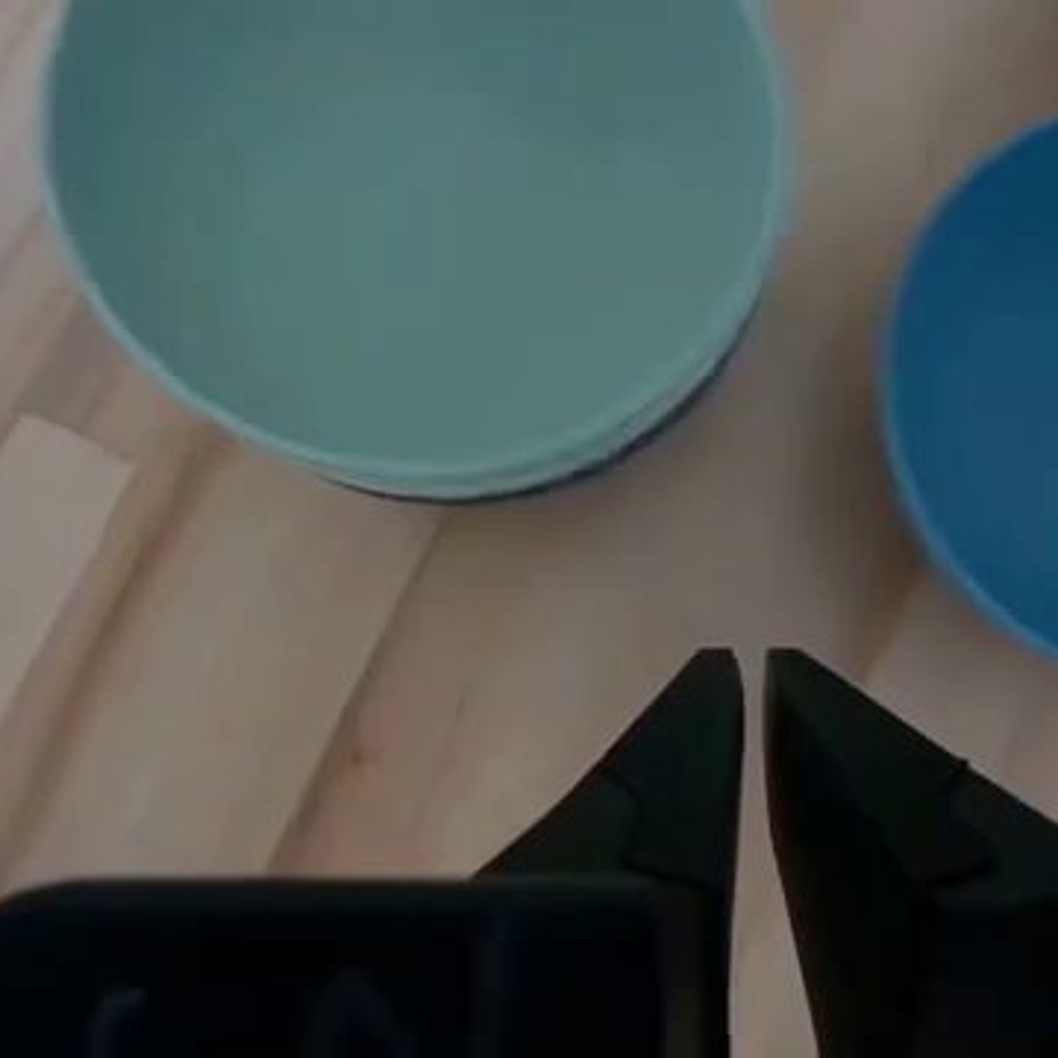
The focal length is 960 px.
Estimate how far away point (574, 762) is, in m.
0.290
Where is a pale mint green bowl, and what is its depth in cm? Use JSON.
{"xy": [415, 207], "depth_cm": 24.1}
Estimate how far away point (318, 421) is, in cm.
20.4
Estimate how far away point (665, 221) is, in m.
0.226
